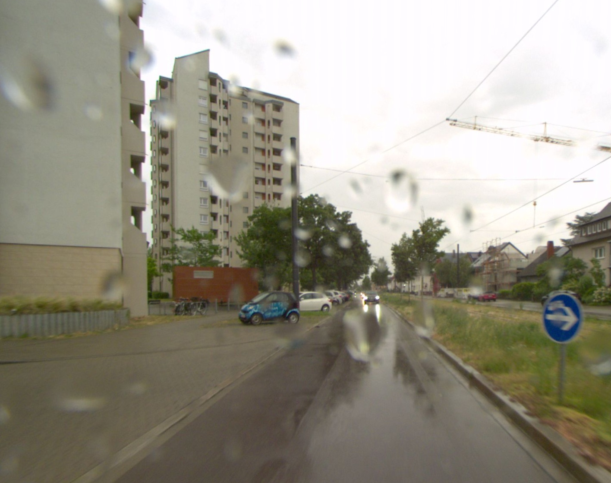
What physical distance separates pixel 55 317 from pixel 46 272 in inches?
142

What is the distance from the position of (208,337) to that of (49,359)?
4728mm

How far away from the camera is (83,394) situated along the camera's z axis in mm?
6759

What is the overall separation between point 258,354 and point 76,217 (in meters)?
10.8

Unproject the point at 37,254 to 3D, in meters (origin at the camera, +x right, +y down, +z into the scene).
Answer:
(-9.74, 0.67, 16.91)

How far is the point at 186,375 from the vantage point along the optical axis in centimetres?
804

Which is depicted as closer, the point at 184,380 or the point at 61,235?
the point at 184,380

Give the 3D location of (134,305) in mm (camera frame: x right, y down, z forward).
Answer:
(-8511, 3471, 21932)

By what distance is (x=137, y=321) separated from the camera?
67.3 ft

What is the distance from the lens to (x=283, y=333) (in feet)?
49.3

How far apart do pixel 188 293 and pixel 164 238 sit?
104 ft

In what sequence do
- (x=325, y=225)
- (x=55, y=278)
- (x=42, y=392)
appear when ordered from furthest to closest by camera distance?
(x=325, y=225) > (x=55, y=278) > (x=42, y=392)

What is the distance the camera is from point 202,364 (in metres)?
9.15

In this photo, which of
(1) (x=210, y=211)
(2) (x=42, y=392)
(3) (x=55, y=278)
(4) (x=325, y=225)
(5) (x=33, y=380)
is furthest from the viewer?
(1) (x=210, y=211)

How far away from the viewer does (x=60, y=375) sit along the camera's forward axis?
329 inches

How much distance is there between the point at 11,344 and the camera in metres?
12.9

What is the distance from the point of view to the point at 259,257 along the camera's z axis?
1404 inches

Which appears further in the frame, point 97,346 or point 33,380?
point 97,346

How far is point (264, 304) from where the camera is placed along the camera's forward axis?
59.2ft

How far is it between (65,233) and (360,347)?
1272 cm

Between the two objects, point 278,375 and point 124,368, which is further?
point 124,368

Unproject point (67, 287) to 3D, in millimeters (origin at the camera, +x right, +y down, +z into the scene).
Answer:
(-8931, 1951, 17049)

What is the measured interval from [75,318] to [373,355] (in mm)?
10381
